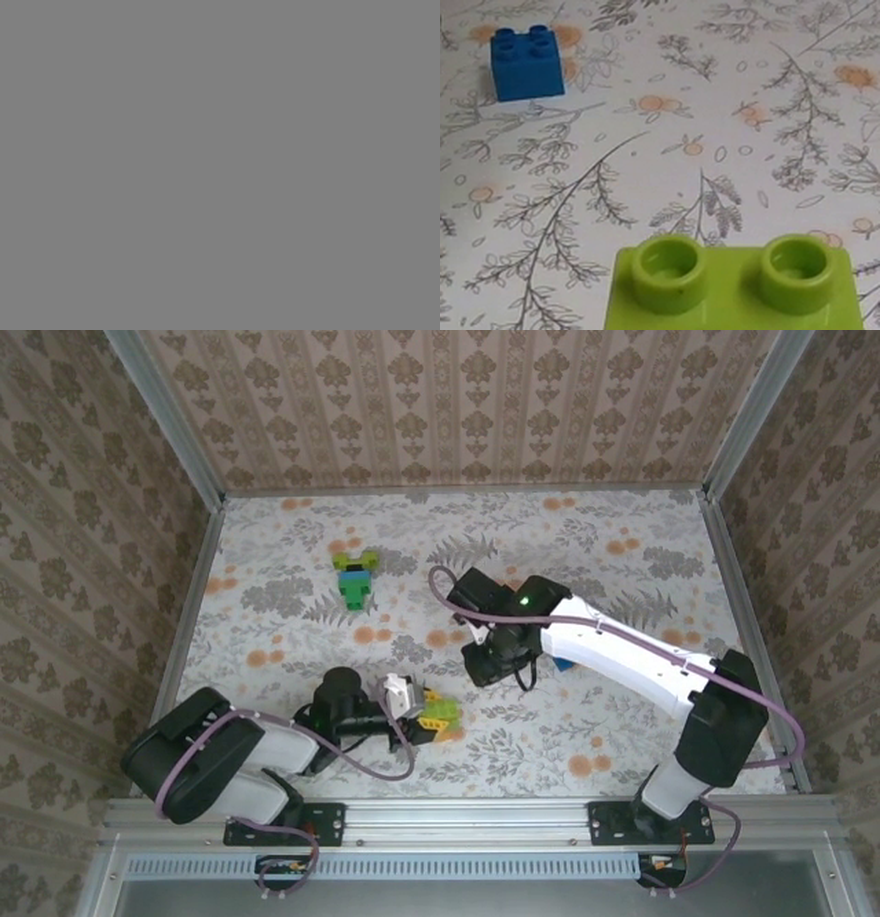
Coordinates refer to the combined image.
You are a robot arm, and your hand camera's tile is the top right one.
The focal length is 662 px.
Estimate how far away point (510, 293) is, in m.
0.222
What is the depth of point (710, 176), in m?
0.273
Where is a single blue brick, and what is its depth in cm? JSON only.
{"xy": [525, 64], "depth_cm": 30.5}
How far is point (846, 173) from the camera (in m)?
0.278
